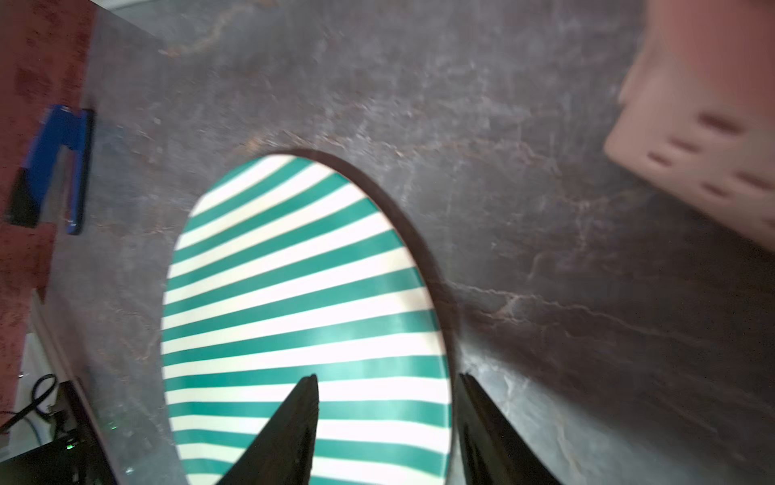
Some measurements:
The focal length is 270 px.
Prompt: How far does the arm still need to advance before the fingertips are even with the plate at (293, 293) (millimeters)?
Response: 79 millimeters

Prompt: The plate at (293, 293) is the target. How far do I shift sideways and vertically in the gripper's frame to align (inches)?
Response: 2.3 inches left, 0.8 inches down

